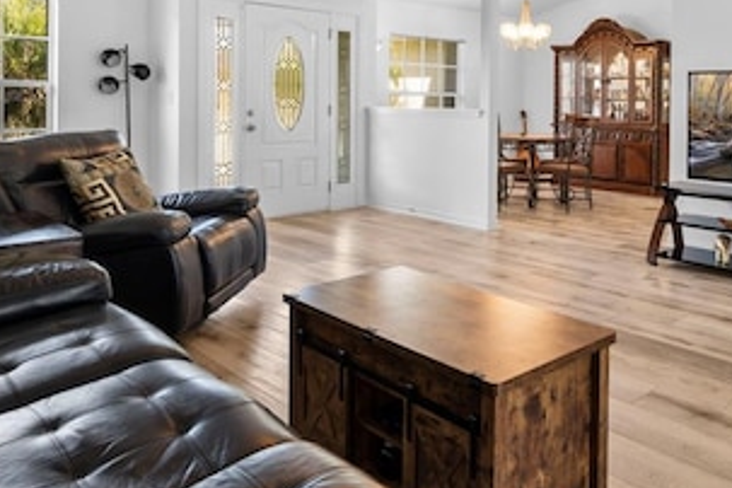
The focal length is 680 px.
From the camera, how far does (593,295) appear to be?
151 inches

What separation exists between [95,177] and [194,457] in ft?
7.81

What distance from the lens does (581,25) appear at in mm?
8578

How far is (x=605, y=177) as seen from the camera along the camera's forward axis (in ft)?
27.1

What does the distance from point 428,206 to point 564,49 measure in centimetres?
355

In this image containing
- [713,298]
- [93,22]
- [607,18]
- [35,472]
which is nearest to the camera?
[35,472]

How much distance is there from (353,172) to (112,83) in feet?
7.68

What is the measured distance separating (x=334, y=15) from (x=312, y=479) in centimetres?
616

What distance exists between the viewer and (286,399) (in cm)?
281

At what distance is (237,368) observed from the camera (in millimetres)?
3109

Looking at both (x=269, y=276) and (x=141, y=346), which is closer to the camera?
(x=141, y=346)

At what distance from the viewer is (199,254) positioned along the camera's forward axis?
3.41 m

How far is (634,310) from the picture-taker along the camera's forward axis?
353 centimetres

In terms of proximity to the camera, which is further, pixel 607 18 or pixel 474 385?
pixel 607 18

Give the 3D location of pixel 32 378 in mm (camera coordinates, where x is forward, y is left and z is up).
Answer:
(1941, 771, -301)

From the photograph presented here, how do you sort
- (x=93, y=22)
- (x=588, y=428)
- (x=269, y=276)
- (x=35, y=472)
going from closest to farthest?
(x=35, y=472) → (x=588, y=428) → (x=269, y=276) → (x=93, y=22)

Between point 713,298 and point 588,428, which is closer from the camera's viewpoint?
point 588,428

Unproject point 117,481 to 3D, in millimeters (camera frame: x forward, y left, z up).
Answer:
(1446, 423, -413)

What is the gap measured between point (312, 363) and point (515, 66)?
815 cm

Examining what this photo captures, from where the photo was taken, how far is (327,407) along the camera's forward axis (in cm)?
217

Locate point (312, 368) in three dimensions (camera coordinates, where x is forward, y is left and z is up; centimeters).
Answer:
(222, 13, -36)

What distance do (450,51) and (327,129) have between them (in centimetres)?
239

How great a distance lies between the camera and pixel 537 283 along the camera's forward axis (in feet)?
13.6
